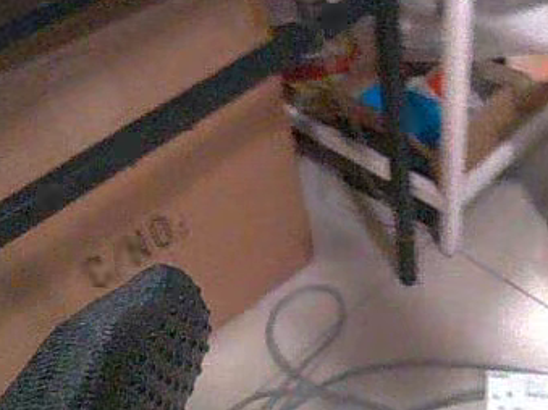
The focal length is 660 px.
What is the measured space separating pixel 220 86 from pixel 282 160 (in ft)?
0.950

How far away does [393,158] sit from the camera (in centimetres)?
81.7

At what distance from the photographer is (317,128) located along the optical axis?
1085 millimetres

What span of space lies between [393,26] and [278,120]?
0.190 metres

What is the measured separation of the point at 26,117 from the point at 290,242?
446 millimetres

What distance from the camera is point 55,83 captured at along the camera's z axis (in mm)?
624

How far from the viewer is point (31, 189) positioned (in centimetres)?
52.6

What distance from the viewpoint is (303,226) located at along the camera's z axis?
3.169ft

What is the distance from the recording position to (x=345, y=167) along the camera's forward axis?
1.147 meters

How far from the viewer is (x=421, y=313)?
932 mm

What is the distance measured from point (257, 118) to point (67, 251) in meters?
0.264

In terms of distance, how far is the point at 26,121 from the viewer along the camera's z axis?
2.045 feet

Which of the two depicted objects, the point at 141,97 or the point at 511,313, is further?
the point at 511,313

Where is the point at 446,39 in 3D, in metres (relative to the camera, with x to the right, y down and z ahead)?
(0.205, -0.197, 0.766)

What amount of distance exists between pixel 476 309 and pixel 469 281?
0.049 m

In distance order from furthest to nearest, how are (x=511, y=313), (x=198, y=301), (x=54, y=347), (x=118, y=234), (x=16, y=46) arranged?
(x=511, y=313)
(x=118, y=234)
(x=16, y=46)
(x=198, y=301)
(x=54, y=347)

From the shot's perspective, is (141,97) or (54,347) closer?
(54,347)

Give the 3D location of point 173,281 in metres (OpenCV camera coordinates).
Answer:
(-0.014, 0.011, 0.095)

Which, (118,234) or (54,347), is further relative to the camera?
(118,234)

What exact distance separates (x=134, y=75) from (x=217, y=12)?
10.9 cm

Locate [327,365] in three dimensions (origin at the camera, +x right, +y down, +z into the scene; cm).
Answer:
(7.5, 22.4, 90.4)

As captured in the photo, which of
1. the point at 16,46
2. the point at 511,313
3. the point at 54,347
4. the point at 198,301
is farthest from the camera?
the point at 511,313

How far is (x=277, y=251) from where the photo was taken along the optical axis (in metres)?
0.959
